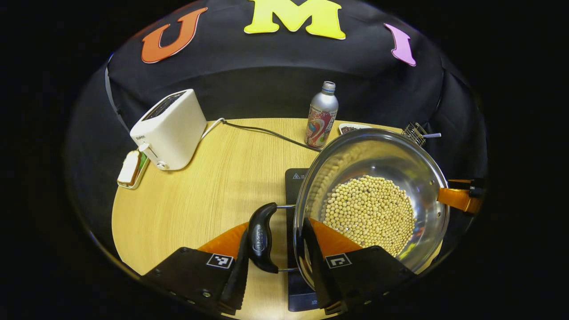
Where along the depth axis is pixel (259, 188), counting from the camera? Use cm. The depth is 28.2 centimetres.
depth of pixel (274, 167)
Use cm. About 31.6 centimetres from the camera.
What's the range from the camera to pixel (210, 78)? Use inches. Around 14.4 inches.
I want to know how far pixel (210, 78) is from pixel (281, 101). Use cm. ~28.4 centimetres
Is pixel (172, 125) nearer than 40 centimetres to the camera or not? yes
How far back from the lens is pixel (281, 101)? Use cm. Estimated at 48.1 centimetres.
